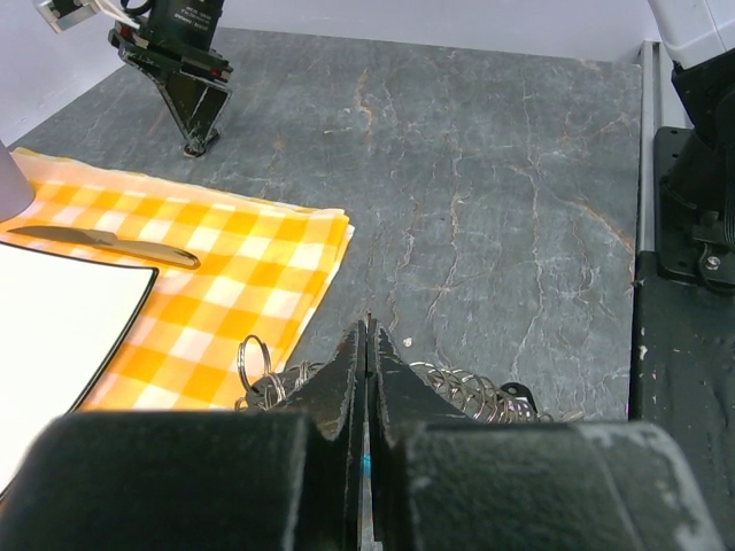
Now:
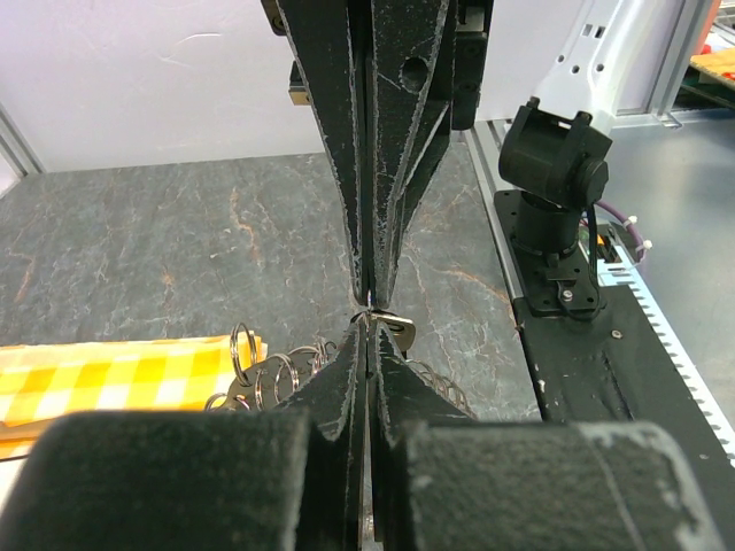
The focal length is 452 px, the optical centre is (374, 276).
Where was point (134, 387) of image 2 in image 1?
[223, 234]
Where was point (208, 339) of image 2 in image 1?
[300, 208]
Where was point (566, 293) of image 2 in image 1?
[712, 259]
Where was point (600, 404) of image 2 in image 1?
[710, 394]
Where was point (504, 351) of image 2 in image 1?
[609, 304]
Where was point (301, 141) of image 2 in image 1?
[449, 34]
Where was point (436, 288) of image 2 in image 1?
[552, 217]
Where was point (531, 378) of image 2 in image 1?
[631, 341]
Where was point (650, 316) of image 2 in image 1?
out of view
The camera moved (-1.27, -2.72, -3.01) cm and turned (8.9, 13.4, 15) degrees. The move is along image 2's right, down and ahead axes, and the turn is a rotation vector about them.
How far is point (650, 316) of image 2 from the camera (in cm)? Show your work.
In image 1: out of view, so can't triangulate
Estimated depth ~ 40.7 cm
